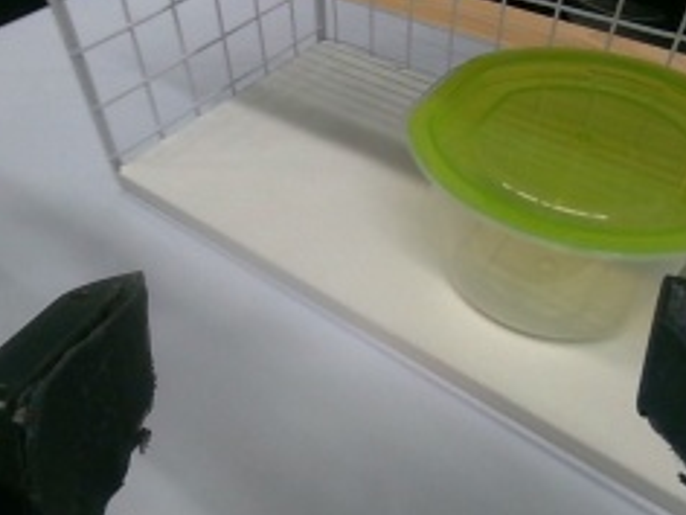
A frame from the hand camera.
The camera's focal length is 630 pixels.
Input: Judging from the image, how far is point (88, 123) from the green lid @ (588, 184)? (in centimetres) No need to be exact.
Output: approx. 27 centimeters
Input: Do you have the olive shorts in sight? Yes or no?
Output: no
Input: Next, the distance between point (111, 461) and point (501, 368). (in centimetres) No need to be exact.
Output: approx. 16 centimeters
